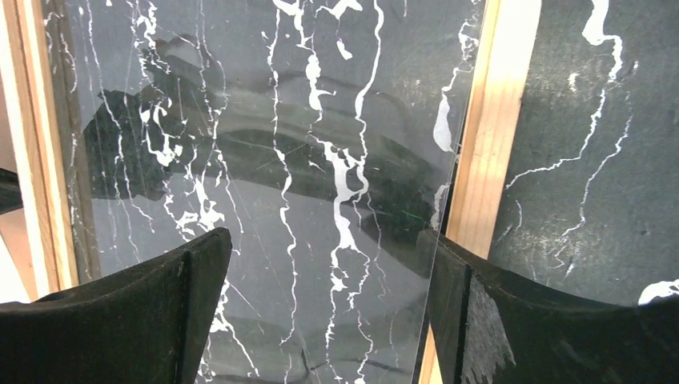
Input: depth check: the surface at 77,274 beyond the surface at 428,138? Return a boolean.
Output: True
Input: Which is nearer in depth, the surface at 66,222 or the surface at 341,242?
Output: The surface at 341,242.
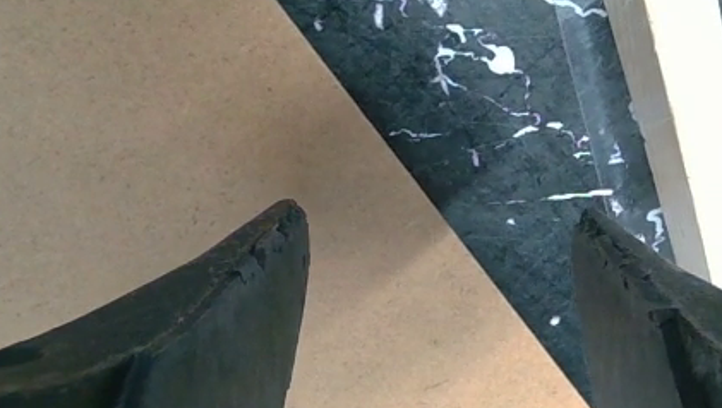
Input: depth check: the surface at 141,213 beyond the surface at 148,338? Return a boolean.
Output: True
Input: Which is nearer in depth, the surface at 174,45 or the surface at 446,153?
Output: The surface at 174,45.
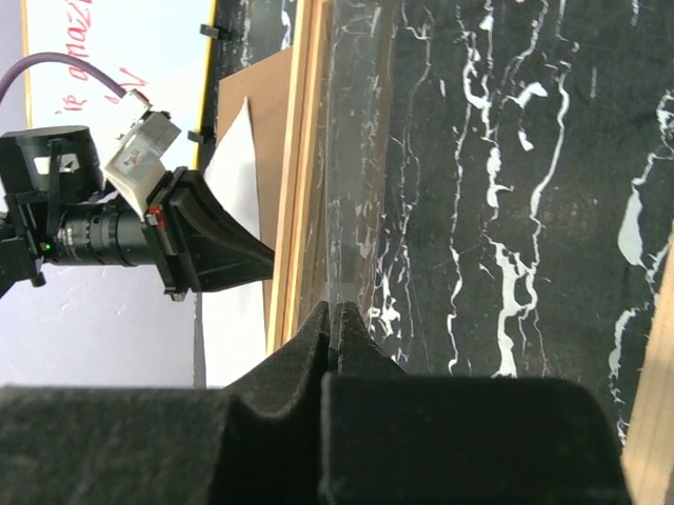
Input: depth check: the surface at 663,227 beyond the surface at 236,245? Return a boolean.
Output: False
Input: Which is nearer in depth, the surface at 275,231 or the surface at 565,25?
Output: The surface at 565,25.
